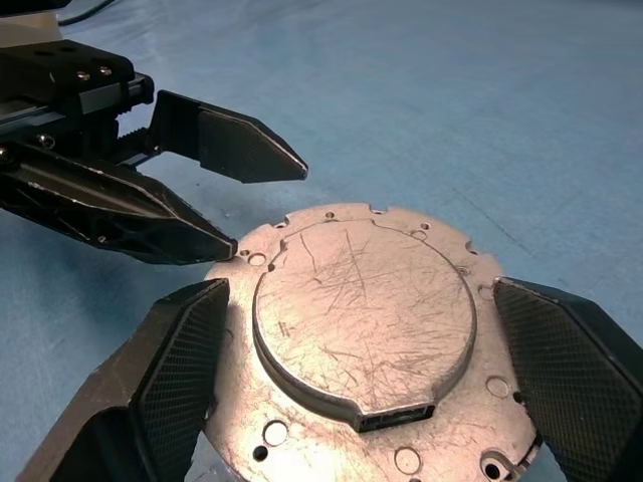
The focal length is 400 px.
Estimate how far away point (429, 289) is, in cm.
9.7
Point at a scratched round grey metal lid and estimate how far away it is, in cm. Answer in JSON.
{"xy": [365, 366], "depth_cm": 8.4}
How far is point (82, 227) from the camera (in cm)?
11.4
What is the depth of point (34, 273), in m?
0.195
